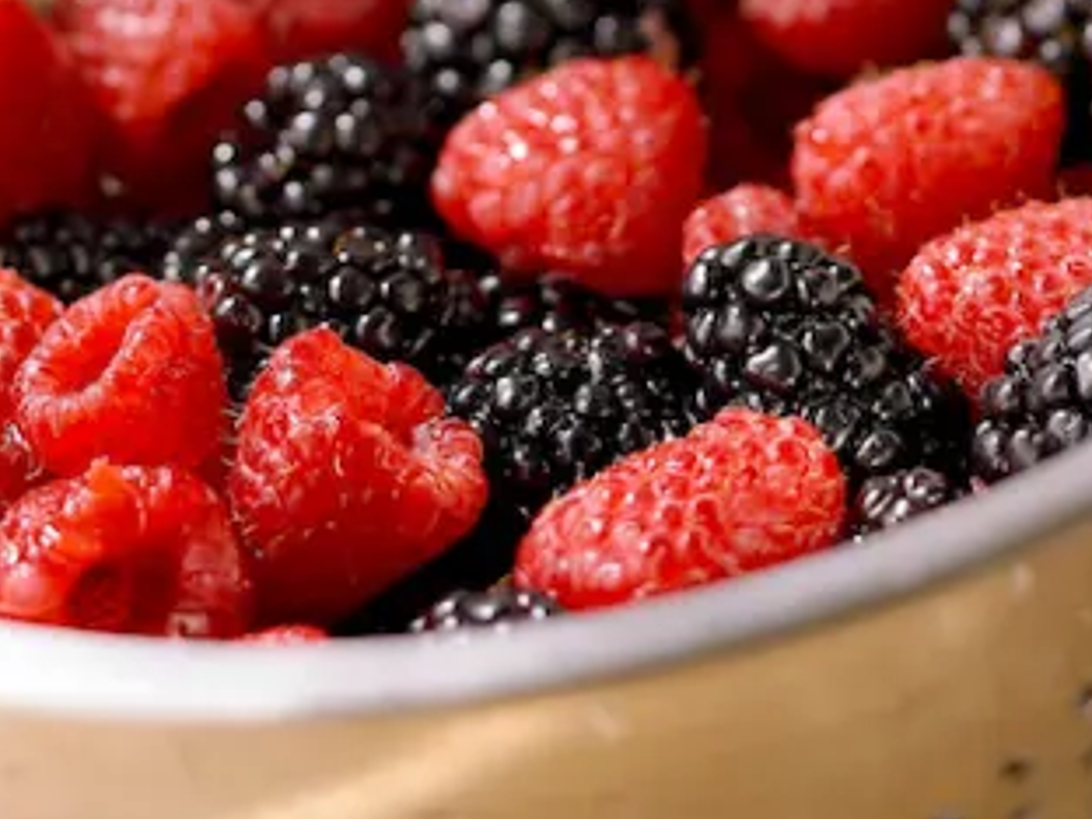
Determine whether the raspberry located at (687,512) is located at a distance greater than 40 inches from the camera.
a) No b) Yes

a

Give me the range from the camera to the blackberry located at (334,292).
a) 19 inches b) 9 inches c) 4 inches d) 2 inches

a

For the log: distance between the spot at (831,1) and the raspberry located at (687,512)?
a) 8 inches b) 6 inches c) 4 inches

c

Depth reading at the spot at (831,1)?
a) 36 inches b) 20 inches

b

